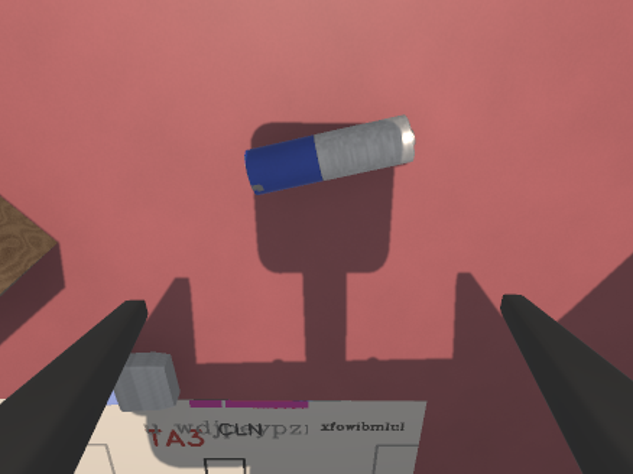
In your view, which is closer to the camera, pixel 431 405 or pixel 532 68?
pixel 532 68

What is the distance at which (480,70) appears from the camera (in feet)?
0.444

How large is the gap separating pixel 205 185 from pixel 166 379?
0.080 metres

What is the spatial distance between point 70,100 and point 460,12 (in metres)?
0.118

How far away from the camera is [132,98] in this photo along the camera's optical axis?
138 millimetres

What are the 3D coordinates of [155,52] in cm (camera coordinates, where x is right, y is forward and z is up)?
(-4.7, 13.2, 5.4)

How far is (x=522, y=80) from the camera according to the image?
137mm

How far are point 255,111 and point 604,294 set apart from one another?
0.147 meters

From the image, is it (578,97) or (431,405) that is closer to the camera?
(578,97)

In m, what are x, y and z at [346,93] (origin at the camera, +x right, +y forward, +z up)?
(0.009, 0.138, 0.044)

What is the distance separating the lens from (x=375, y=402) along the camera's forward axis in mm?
194

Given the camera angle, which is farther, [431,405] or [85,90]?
[431,405]

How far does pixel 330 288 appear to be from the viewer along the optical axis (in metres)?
0.168

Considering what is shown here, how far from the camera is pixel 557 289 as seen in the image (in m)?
0.170

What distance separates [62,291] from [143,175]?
5.8 centimetres

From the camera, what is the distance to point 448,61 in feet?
0.440

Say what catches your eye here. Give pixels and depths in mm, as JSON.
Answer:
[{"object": "battery", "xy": [330, 155], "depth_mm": 132}, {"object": "plug", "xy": [146, 383], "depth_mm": 175}]

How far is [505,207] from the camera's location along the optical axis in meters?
0.155
